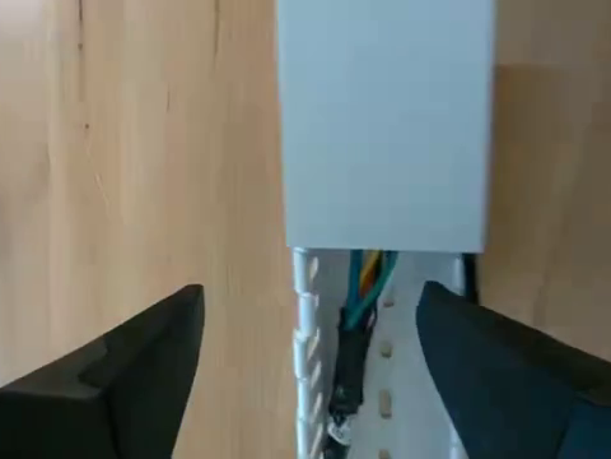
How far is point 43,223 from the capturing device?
0.19 meters

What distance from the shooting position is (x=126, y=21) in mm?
160

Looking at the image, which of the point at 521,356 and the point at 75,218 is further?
the point at 75,218

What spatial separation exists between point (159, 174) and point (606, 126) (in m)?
0.16

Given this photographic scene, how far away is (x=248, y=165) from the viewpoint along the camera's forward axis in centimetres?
16.1

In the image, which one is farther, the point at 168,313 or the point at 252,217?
the point at 252,217

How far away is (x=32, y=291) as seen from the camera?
20.6cm

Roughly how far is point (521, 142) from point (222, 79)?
10.7 cm

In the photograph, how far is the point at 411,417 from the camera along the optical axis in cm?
16.3

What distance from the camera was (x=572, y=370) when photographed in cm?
6.6

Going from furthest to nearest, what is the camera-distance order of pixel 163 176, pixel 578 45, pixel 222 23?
1. pixel 163 176
2. pixel 222 23
3. pixel 578 45

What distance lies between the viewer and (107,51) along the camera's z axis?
0.17 meters

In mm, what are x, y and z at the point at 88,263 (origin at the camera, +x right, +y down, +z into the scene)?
(-106, 16, 192)

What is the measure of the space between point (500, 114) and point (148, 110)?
131 millimetres

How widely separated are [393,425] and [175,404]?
111mm

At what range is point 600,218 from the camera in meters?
0.14

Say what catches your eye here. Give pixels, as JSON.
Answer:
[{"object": "cables", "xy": [354, 292]}, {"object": "plain white cover", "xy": [387, 128]}]

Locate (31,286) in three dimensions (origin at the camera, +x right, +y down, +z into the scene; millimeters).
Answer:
(-146, 30, 206)
